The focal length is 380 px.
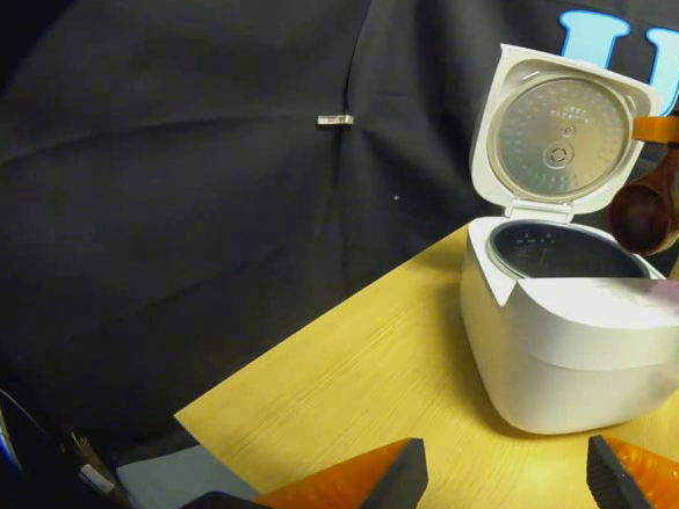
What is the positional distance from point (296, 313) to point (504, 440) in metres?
0.815

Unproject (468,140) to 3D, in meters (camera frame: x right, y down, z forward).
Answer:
(0.287, -0.315, 0.817)

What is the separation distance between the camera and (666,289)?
21.8 centimetres

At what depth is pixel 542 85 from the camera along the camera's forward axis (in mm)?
358

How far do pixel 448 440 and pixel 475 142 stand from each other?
393 millimetres

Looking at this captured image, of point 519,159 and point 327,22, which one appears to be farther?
point 327,22

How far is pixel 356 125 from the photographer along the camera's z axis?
0.934m

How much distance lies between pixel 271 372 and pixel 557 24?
94.5cm

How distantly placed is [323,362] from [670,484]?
1.330 feet

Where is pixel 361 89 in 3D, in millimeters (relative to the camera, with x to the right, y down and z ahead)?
(17, -480, 893)

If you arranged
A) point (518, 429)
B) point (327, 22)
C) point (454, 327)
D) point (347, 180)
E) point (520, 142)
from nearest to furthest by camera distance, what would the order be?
point (518, 429)
point (520, 142)
point (454, 327)
point (327, 22)
point (347, 180)

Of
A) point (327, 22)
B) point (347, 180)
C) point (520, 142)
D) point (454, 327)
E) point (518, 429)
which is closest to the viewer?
point (518, 429)

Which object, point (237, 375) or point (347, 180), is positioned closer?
point (237, 375)

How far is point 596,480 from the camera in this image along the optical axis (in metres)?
0.092

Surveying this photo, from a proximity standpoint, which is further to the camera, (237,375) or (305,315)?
(305,315)

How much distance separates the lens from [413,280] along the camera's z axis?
60.9 cm

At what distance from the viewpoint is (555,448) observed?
0.921ft

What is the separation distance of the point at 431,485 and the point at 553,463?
0.126m

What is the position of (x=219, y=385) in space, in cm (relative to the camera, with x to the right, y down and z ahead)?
(-15.8, 16.4, 40.8)

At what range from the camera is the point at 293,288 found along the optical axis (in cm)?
102.9

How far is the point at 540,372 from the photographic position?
243 mm

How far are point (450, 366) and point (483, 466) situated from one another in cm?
15.6

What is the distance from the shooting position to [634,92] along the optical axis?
0.321m
